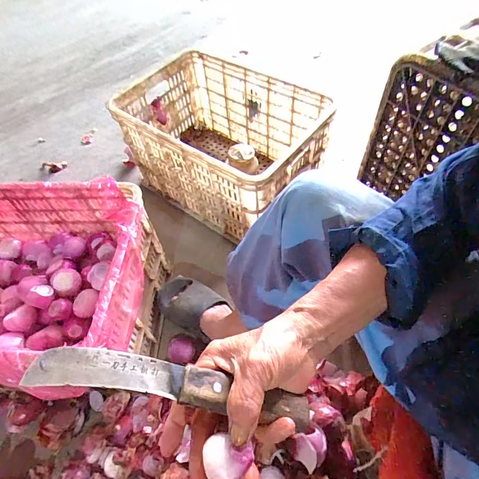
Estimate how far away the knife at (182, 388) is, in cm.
26.2
